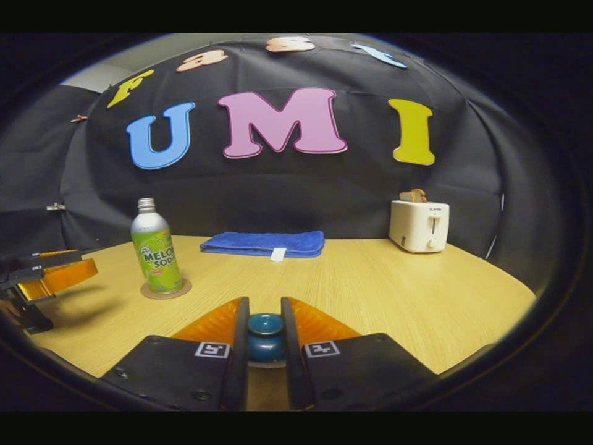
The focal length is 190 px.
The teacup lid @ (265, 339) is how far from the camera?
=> 3.5 in
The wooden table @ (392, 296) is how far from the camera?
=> 9.6 in
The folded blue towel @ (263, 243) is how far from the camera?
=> 20.6 in
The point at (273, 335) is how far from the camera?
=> 3.6 in
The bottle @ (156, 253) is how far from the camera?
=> 8.4 in
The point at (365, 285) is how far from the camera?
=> 11.6 in
